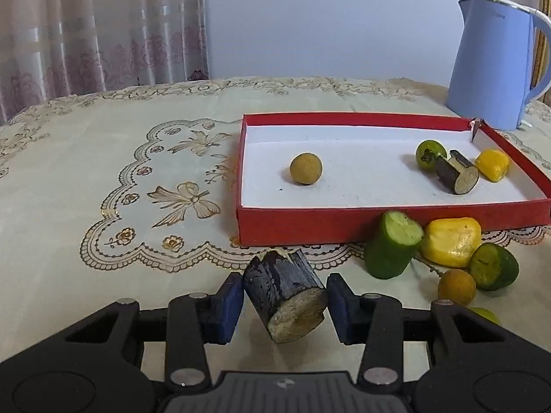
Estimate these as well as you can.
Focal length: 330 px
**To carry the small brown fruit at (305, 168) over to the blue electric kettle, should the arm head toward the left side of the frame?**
no

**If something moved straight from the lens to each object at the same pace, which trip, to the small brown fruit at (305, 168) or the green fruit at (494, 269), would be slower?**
the small brown fruit

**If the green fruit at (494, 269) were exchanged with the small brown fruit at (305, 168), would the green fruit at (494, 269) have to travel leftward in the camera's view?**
yes

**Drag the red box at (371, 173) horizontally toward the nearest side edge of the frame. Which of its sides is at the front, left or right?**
right

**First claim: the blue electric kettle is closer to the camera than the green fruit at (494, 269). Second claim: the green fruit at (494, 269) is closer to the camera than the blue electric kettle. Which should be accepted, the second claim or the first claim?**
the second claim

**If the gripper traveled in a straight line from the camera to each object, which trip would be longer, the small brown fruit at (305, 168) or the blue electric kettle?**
the blue electric kettle

